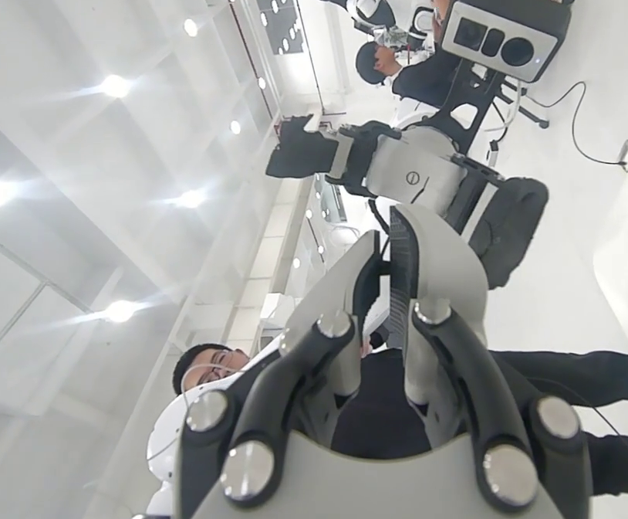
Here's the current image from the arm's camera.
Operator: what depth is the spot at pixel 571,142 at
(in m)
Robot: 1.58 metres
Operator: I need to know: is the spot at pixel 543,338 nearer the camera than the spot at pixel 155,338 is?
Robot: Yes
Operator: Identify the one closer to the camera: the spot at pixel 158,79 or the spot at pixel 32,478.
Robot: The spot at pixel 32,478
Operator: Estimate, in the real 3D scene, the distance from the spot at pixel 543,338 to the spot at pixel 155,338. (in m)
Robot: 4.51 metres
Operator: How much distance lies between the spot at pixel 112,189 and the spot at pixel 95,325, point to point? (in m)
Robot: 1.51 metres
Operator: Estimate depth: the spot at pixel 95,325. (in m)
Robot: 4.38 metres
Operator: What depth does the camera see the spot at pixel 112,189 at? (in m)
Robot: 4.41 metres
